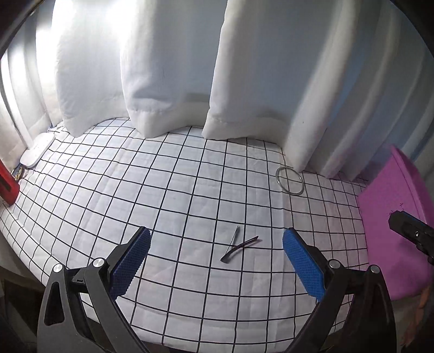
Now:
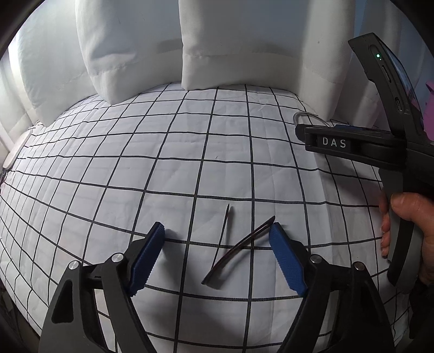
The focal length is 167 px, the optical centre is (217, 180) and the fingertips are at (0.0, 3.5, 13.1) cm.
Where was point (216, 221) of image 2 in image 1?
[227, 233]
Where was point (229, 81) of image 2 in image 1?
[236, 136]
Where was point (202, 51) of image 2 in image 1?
[223, 118]
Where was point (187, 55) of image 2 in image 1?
[211, 118]
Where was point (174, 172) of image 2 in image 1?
[204, 205]
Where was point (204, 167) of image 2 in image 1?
[220, 203]
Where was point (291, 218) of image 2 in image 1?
[263, 235]
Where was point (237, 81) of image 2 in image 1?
[242, 136]
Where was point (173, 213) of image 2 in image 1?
[204, 228]
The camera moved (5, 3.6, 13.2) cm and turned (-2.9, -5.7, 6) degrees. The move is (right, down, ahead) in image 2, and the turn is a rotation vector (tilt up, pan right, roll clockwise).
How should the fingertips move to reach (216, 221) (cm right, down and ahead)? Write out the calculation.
Match in image 1: (227, 233)
Lens distortion: small
With the camera's turn undone = (227, 233) rotated by (2.9, 5.7, -6) degrees = (249, 222)
Parallax in x = 249 − 216 = 33 px
Pixels from centre = 249 − 217 = 32 px
Depth = (focal length × move right − pixels from centre × move ahead) ÷ parallax = (167 × 5 − 32 × 13.2) ÷ 33 = (835 − 422.4) ÷ 33 = 412.6 ÷ 33 = 12.5 cm
Right of the camera = (x − centre x) × depth ÷ focal length = (216 − 217) × 12.5 ÷ 167 = -0.1 cm
Down from the camera = (y − centre y) × depth ÷ focal length = (221 − 180) × 12.5 ÷ 167 = 3.1 cm
Offset = (right, down, depth) − fingertips = (-0.1, 3.1, 12.5) − (0.0, 3.5, 13.1) = (-0.1, -0.4, -0.6) cm
Between the fingers? yes
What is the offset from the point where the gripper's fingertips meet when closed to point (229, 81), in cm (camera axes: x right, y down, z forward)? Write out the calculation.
Match in image 1: (236, 136)
Lens distortion: too large to triangulate
Depth ≈ 24.5 cm
Right of the camera ≈ 2.0 cm
Down from the camera ≈ -16.7 cm
Offset = (right, down, depth) − fingertips = (2.0, -16.7, 24.5) − (0.0, 3.5, 13.1) = (2.0, -20.2, 11.4) cm
Between the fingers? no
